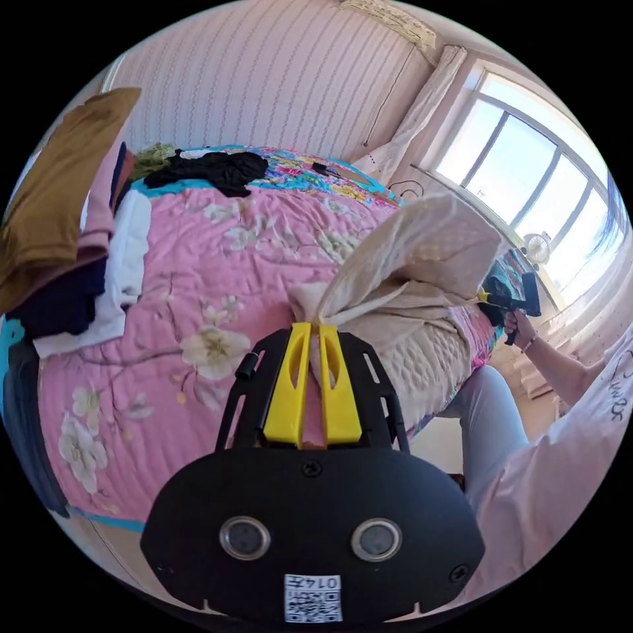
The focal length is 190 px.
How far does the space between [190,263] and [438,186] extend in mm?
2270

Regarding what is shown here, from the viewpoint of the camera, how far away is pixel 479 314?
62.1 centimetres

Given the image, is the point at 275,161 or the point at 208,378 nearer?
the point at 208,378

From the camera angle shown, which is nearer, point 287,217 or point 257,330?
point 257,330

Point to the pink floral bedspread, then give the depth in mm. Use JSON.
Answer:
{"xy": [198, 277], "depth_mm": 318}

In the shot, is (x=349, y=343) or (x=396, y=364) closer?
(x=349, y=343)

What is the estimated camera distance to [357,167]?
5.165 ft

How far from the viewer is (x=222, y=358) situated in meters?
0.256

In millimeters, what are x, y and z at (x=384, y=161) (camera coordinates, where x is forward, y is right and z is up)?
(1539, 734, 1813)

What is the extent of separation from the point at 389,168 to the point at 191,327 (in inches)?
96.73

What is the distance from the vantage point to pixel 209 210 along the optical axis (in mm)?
439

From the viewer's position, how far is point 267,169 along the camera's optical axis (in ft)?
2.632

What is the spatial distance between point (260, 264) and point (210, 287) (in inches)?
5.16

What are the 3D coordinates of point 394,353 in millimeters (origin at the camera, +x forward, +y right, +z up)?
(355, 152, -60)

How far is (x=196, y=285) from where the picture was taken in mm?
307

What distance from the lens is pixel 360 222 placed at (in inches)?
26.27

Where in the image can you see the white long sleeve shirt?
[422,257]

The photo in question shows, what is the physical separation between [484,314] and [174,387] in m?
1.061

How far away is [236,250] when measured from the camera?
0.397m
